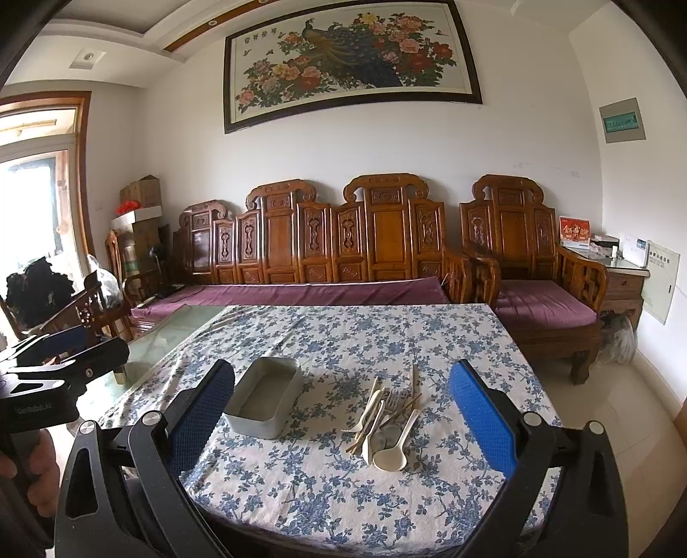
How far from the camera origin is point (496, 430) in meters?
0.070

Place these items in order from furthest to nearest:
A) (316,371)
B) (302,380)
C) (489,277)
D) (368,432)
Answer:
1. (489,277)
2. (316,371)
3. (302,380)
4. (368,432)

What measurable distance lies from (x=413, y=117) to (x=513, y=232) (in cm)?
93.8

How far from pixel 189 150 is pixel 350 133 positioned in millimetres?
1321

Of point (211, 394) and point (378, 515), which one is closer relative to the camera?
point (211, 394)

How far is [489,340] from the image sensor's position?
2.172ft

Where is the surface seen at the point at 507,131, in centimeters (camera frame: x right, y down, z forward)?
(105.4, -100.7, 121.1)

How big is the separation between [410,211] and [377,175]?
300mm

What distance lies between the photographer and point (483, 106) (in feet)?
3.919

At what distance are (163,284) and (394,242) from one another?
1717 mm

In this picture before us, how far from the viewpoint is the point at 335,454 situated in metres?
0.394

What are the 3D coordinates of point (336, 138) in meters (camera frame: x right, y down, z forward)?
(-0.032, -0.955, 1.480)

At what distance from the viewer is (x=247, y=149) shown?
5.257 ft

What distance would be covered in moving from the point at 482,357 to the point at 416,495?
1.357 ft

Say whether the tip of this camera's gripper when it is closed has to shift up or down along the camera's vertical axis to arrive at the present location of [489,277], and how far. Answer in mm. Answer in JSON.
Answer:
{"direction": "up", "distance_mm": 87}

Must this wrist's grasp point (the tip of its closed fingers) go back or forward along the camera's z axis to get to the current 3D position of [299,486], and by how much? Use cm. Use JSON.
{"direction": "forward", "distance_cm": 20.2}

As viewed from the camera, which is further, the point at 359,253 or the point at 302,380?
the point at 359,253

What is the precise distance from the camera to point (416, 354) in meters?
0.655

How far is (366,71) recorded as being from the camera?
125.5cm

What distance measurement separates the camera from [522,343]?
2.961ft

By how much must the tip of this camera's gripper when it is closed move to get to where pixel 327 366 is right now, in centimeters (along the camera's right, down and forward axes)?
(-3.8, 15.7, 52.1)

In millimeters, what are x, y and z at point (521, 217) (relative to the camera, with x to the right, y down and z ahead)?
(1110, -444, 1313)

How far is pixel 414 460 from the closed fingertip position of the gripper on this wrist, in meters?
0.360

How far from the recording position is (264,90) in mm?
1410

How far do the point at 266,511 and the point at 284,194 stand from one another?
1672 millimetres

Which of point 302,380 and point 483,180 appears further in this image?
point 483,180

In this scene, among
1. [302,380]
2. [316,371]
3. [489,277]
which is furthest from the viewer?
[489,277]
